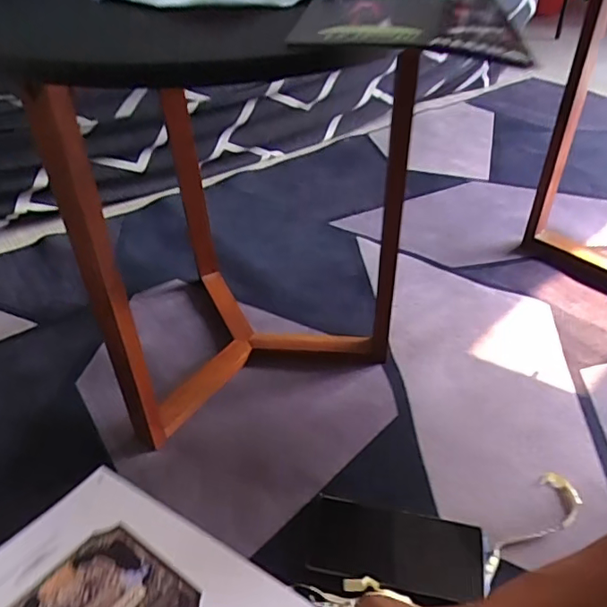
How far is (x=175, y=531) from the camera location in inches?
17.96

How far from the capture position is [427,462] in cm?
59.2

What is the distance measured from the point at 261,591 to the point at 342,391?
0.299m

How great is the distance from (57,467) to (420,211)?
77.9 centimetres

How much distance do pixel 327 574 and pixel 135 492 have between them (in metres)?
0.193

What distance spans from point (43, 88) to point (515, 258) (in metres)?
0.787

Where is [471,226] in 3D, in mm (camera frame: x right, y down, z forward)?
(318, -145, 1008)

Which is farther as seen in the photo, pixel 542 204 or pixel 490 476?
pixel 542 204

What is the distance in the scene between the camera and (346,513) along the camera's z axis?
0.542 m

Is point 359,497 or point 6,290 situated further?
point 6,290

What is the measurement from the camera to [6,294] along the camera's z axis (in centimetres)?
92.5

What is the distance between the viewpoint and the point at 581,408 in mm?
656

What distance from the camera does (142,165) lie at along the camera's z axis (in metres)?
1.260

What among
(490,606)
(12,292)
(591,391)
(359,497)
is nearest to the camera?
(490,606)

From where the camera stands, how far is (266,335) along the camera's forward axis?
0.756 m

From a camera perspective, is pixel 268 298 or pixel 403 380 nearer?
pixel 403 380

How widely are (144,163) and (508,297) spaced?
0.881m

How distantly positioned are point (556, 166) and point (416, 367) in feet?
1.264

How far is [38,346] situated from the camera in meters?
0.789

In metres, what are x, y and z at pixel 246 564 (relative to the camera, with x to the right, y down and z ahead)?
(-0.046, 0.211, 0.430)

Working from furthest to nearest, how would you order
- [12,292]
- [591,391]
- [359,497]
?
[12,292], [591,391], [359,497]

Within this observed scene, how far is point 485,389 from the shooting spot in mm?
680

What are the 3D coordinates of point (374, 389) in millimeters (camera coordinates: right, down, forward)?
(90, 109, 674)
